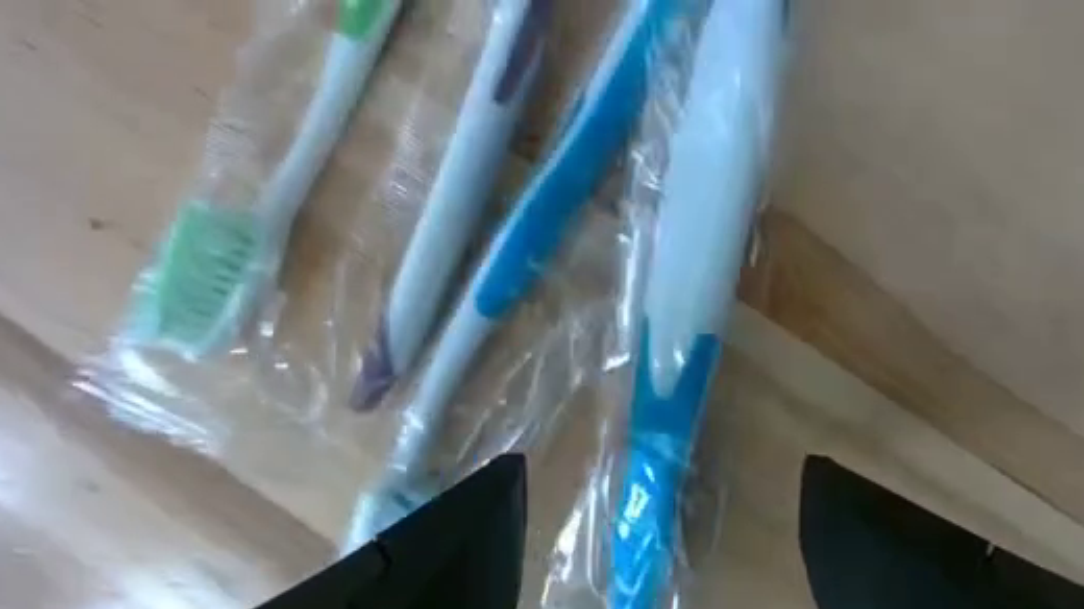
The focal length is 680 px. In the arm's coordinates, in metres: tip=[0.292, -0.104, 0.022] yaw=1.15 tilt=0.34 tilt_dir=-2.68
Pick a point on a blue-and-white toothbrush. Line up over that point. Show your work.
Blue-and-white toothbrush: pixel (603, 115)
Spot straight below the gripper: (674, 497)
Gap right in the picture ≈ -0.012 m
Gap up in the picture ≈ 0.060 m
Picture right, in the arm's axes = (cos(yaw), sin(yaw)) = (cos(1.15), sin(1.15)) = (0.408, 0.913)
Picture up, in the arm's axes = (-sin(yaw), cos(yaw)) = (-0.913, 0.408)
Move = gap right · picture right + gap up · picture up = -0.012 · (0.408, 0.913) + 0.060 · (-0.913, 0.408) = (-0.060, 0.014) m
New position = tip + move = (0.292, -0.104) + (-0.060, 0.014) = (0.232, -0.090) m
Distance to move = √((-0.060)² + 0.014²) = 0.062 m
Lined up before moving (within 0.02 m)? 0.062 ≥ 0.02, so no
